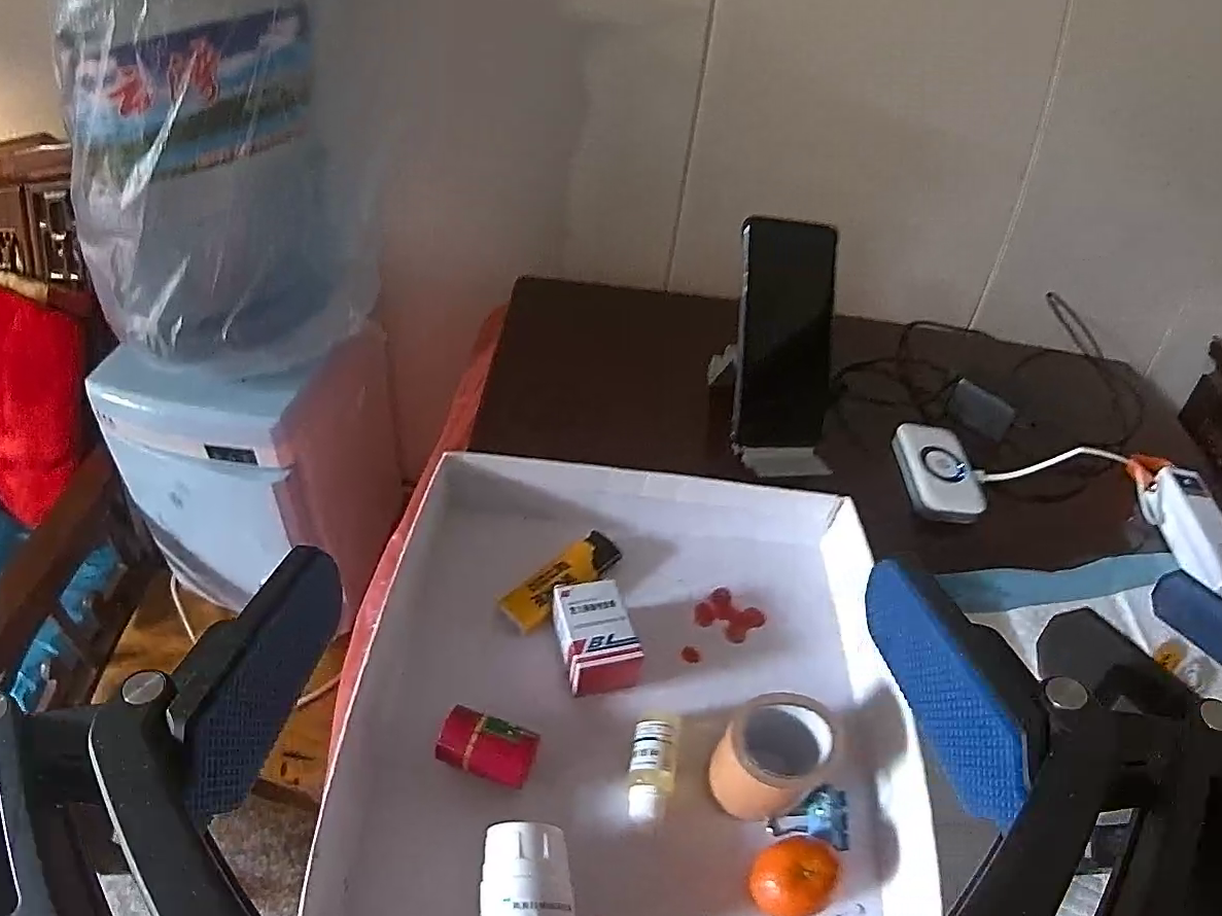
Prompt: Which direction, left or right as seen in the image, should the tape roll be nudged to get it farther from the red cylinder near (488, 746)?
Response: Right.

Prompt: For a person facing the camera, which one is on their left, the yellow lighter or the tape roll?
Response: The tape roll.

